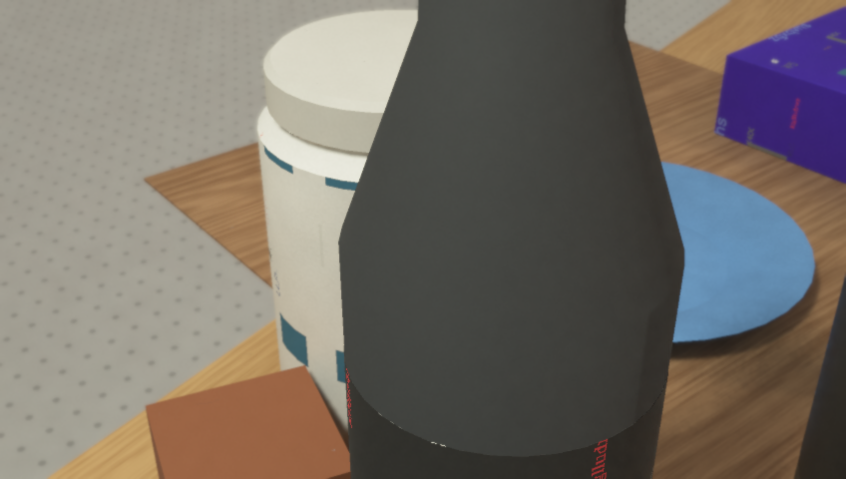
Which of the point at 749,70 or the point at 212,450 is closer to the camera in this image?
the point at 212,450

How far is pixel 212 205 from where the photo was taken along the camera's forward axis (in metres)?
0.466

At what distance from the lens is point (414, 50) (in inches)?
6.12

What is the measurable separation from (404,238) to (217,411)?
0.141 m

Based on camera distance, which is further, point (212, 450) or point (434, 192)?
point (212, 450)

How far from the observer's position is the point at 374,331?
0.165 metres

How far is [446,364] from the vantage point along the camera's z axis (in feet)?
0.518

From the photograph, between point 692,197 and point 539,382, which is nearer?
point 539,382

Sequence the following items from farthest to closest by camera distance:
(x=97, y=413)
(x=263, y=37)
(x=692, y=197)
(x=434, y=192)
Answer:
1. (x=263, y=37)
2. (x=97, y=413)
3. (x=692, y=197)
4. (x=434, y=192)

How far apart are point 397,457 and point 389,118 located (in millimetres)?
58

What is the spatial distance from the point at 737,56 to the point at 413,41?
0.384 metres

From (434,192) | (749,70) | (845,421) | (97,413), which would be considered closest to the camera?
(434,192)

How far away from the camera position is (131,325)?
1514 mm

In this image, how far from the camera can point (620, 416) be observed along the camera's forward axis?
0.549 ft

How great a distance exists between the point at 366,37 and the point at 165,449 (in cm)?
12.5

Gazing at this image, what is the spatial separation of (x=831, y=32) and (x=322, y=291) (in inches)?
14.52

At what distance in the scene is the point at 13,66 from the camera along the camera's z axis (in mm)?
2393

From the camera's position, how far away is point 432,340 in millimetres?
156

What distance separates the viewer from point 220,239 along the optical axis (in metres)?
0.440

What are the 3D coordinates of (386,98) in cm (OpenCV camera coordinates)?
(-0.9, -3.5, 25.1)

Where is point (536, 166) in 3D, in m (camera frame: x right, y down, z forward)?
(0.016, -0.011, 0.147)

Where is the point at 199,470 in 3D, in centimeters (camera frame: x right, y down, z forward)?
(-5.7, 5.9, 25.9)

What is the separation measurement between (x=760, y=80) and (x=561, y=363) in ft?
1.251
